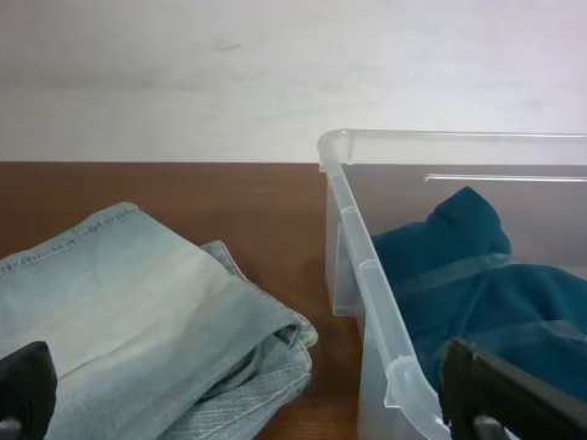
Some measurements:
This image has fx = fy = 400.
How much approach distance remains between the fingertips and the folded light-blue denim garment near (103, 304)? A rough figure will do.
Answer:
Approx. 18 cm.
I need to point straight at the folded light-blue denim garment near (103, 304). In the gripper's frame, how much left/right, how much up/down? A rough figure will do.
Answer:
Aligning the claw with the folded light-blue denim garment near (103, 304) in the gripper's frame takes 12 cm to the left and 12 cm down.
